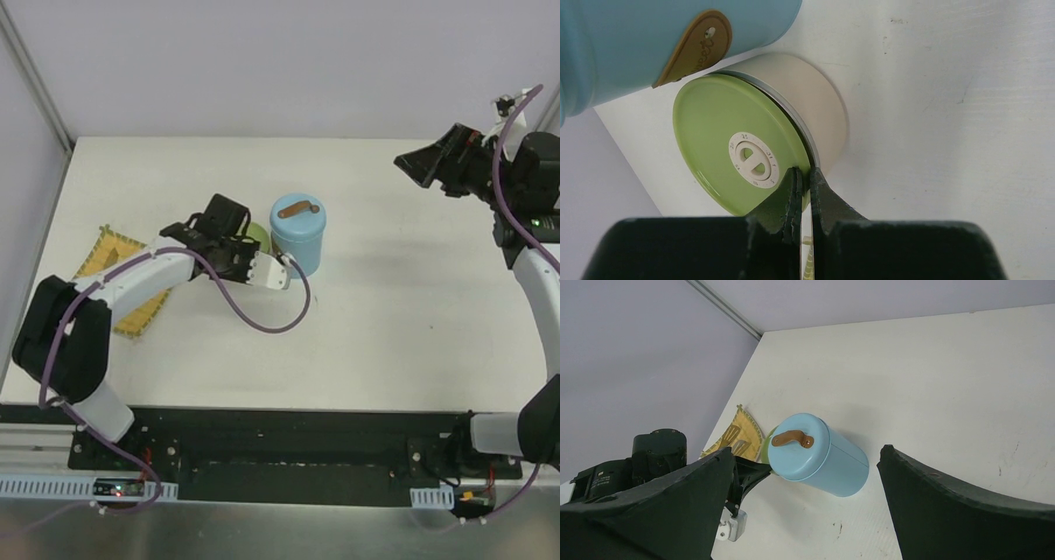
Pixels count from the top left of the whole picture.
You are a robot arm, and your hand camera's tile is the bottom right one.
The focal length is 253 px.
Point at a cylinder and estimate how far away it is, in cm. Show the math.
Pixel: (823, 455)
Edges: (800, 482), (837, 432)
Span in the image = √((837 - 800)² + (482 - 432)²) = 62 px
Actual span ≈ 9.4 cm
Distance = focal length × actual span / span in the image = 253 × 9.4 / 62 = 38.4 cm
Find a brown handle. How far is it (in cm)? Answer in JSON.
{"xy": [792, 438], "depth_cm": 36.8}
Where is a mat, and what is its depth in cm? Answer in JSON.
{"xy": [729, 435], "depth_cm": 78.1}
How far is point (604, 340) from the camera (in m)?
0.678
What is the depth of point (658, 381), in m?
0.780
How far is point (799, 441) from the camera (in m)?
0.361
